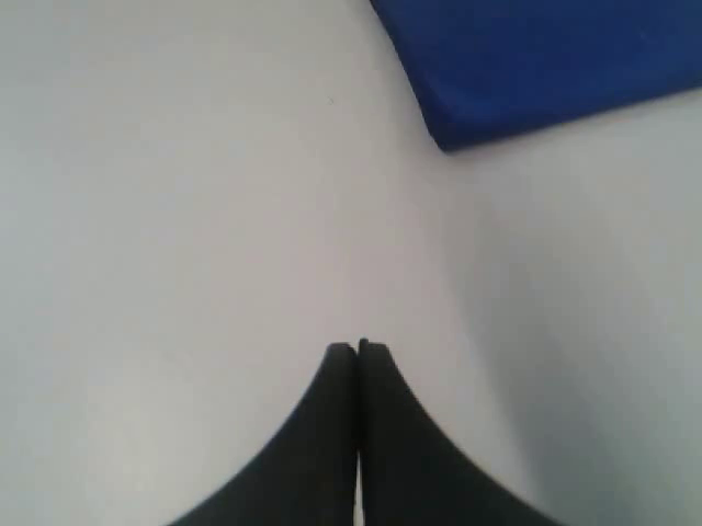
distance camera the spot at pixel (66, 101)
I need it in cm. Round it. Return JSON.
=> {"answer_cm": 42}
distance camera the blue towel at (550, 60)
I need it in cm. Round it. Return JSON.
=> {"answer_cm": 42}
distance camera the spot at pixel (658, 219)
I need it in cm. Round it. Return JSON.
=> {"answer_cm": 38}
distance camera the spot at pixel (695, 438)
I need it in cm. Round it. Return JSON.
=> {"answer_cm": 32}
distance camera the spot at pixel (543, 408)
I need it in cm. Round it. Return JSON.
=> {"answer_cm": 33}
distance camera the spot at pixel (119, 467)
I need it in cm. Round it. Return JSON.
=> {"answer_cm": 31}
